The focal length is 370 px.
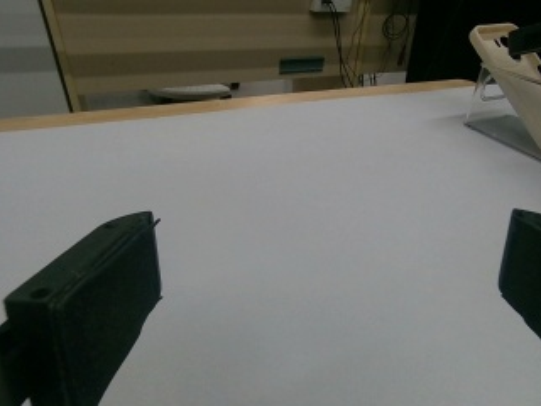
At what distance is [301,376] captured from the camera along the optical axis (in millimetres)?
168

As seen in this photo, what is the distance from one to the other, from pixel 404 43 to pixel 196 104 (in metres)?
1.529

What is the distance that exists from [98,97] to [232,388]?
5.091 feet

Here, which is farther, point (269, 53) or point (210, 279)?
point (269, 53)

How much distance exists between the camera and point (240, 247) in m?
0.241

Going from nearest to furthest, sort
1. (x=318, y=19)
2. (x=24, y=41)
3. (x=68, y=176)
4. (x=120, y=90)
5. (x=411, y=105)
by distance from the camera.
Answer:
(x=68, y=176) < (x=411, y=105) < (x=24, y=41) < (x=120, y=90) < (x=318, y=19)

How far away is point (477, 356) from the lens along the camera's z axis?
0.178 m

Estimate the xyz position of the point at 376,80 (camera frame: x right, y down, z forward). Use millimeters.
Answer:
(513, -595, 1751)

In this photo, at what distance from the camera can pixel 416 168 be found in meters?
0.341

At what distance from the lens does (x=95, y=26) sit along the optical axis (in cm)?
123.0

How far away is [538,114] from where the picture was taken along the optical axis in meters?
0.372

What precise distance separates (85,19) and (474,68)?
1.350 m

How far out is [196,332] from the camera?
187 millimetres

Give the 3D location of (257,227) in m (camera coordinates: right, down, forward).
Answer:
(-0.009, 0.017, 0.260)

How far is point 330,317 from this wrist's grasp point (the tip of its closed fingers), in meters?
0.101

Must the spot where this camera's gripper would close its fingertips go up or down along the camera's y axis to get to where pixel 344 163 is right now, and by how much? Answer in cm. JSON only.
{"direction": "up", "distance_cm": 4.5}

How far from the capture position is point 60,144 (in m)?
0.352

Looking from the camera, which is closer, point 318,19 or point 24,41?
point 24,41

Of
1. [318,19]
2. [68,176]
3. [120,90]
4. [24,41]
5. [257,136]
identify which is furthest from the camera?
[318,19]

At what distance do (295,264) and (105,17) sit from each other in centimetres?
131.1

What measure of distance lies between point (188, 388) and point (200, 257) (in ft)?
0.276

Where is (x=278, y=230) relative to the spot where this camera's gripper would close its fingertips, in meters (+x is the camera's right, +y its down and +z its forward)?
(-0.010, 0.012, 0.144)

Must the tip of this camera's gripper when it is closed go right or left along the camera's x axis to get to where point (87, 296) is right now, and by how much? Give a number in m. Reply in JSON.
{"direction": "left", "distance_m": 0.047}

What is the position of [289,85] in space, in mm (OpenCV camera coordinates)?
(106, -628, 1956)

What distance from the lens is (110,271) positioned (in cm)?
7.0

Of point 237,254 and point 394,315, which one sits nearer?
point 394,315

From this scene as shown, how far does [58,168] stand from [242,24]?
126.4 cm
